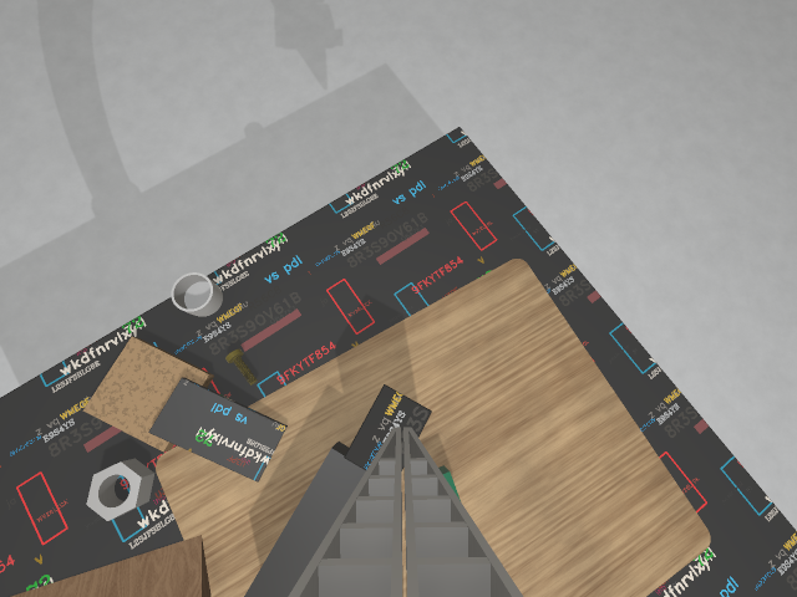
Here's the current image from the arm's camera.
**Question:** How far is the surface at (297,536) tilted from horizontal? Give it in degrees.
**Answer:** 0

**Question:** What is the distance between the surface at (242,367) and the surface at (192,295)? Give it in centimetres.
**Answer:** 8.7

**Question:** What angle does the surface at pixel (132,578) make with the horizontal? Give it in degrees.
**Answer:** 21

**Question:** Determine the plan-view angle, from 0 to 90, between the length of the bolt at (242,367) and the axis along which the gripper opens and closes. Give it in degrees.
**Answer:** 51

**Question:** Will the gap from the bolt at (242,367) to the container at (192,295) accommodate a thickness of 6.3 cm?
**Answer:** Nope

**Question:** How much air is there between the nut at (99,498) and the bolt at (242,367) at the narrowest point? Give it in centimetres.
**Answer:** 10.7

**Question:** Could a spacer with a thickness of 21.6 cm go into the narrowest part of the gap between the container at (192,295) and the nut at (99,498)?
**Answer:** Nope

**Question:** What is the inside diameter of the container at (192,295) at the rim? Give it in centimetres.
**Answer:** 3.2

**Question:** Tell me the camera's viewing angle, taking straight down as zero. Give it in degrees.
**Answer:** 15

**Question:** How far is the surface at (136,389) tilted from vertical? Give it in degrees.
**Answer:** 90

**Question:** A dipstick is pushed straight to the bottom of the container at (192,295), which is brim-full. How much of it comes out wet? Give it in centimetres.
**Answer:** 2.0

